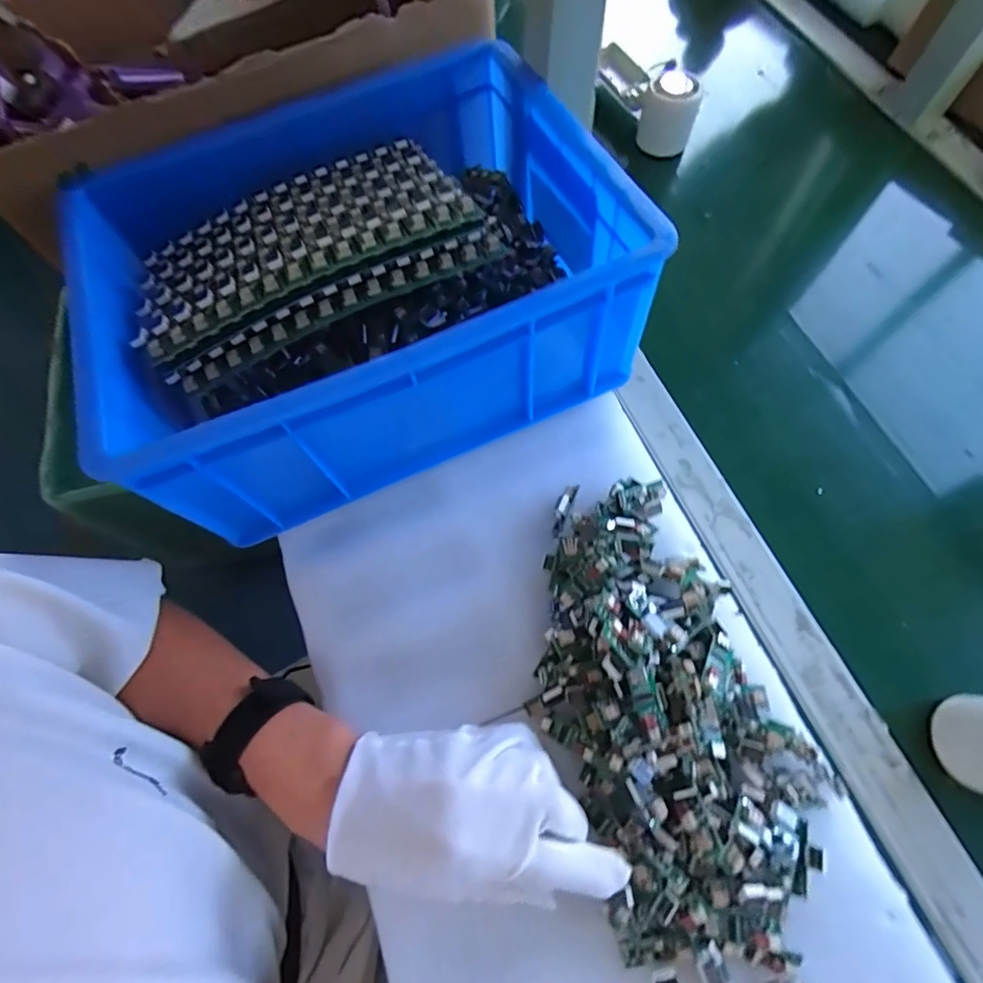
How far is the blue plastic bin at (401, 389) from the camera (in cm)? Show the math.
Endpoints: (76, 442), (674, 225)
Physical span ≈ 45.9 cm
Apparent span = √((674 - 76)² + (442 - 225)²) = 636 px
Focal length ≈ 500 px
Distance from the camera = focal length × physical span / apparent span = 500 × 45.9 / 636 = 36.1 cm
